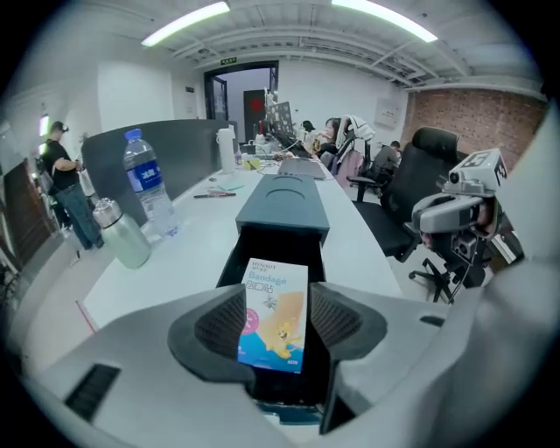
Query: Estimate depth: the open box near (284, 206). Roughly is fine. Reply in plain English.
Result: About 24 cm.
Query: Tell me if the surface at (346, 247) is farther away than the surface at (175, 154).
Result: No.
Query: Is the surface at (375, 273) less than 40 cm out from the lens?
Result: Yes.
Query: In three-dimensional space, how far apart are the open box near (284, 206) and the surface at (346, 247)? Roughly is fine. Reply in plain English.
Result: The distance is about 15 cm.
